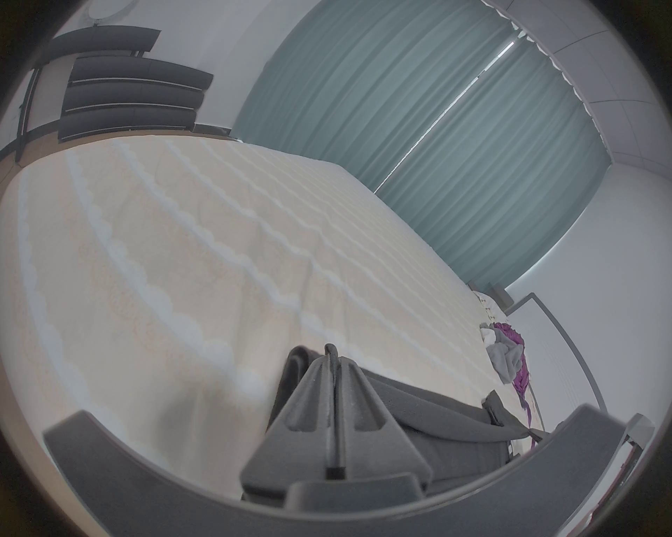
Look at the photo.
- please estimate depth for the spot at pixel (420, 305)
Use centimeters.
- around 36.2 centimeters
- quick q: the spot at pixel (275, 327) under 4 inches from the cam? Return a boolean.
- false
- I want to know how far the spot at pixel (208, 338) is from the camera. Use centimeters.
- around 10.1 centimeters
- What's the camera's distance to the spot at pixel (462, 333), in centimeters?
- around 43.8 centimeters
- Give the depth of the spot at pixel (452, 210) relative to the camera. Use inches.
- around 53.8 inches
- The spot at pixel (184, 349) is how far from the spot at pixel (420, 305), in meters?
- around 0.391 meters
